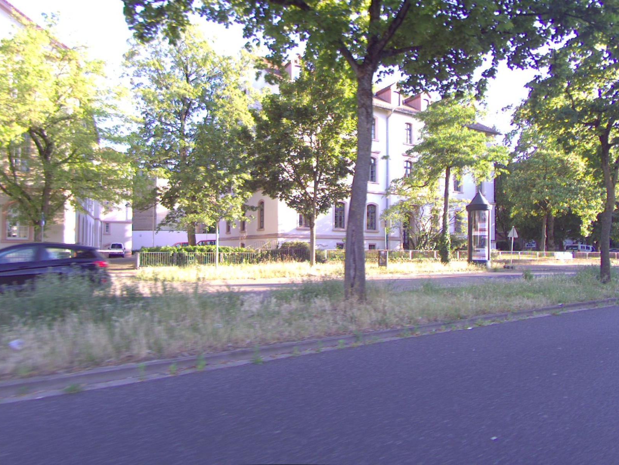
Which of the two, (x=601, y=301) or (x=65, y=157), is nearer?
(x=601, y=301)

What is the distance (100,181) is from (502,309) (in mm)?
20174

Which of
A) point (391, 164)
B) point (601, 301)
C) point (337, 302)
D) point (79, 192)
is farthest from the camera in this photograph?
point (391, 164)

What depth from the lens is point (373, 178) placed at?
35109 millimetres

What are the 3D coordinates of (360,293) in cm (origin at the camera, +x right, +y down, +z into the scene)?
(92, 106, 691)

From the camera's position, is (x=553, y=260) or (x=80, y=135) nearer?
(x=80, y=135)

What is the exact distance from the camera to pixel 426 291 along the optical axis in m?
9.10

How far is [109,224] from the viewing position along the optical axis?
49.0m

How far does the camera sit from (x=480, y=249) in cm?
2783

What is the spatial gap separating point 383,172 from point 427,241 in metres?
7.25

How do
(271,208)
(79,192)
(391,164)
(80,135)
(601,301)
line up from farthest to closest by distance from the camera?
(391,164) → (271,208) → (79,192) → (80,135) → (601,301)

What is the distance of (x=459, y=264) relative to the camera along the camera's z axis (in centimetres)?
2575

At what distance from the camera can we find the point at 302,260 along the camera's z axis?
22.5 meters

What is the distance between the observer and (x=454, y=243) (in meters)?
33.5

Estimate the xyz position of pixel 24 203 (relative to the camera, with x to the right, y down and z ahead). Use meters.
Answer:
(-16.75, -1.65, 21.56)

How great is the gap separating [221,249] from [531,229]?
4152 centimetres

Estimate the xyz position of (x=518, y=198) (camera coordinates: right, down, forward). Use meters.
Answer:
(20.29, -3.15, 38.16)

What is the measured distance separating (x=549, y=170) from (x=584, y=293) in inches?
1257

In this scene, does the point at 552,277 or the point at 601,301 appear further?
the point at 552,277

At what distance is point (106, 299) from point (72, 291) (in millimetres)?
1075

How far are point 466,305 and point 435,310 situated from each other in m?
0.95

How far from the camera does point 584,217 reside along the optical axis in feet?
140

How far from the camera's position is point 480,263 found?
90.0ft
